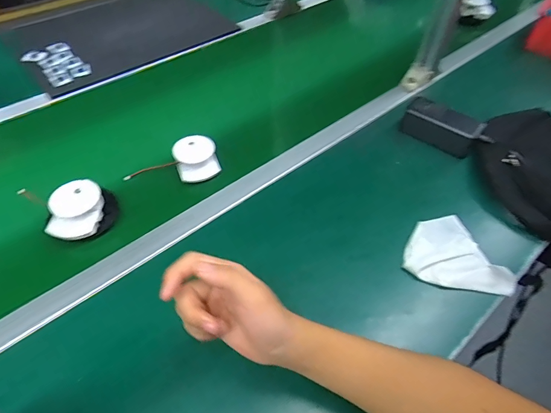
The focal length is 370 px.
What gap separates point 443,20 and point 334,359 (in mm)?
669

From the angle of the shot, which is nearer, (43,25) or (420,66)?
(420,66)

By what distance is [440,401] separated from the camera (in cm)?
34.4

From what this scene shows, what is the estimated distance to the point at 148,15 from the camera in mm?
981

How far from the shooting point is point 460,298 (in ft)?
1.618

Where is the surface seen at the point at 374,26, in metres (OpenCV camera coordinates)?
(0.379, -0.692, 1.430)

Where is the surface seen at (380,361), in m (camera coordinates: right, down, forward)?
(0.101, 0.150, 0.358)

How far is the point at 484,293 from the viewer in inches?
19.66

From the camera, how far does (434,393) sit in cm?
34.6

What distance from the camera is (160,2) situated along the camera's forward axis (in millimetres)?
966

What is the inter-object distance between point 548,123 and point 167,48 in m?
0.920

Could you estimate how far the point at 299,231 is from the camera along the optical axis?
1.759 ft

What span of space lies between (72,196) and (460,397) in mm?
527

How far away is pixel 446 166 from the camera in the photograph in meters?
0.621

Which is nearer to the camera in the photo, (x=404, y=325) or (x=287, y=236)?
(x=404, y=325)

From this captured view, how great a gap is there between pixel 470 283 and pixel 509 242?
0.116 metres

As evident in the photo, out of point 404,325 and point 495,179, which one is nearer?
point 404,325

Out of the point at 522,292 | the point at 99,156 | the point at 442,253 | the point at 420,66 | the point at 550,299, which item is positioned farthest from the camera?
the point at 550,299

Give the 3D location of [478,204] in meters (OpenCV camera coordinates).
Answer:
(0.325, -0.003, 0.597)

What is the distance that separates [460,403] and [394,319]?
0.139 metres

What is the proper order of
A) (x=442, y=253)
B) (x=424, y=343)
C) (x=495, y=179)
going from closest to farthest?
(x=424, y=343), (x=442, y=253), (x=495, y=179)

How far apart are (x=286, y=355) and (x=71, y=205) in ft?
1.211

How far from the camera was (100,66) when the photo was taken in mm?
1013
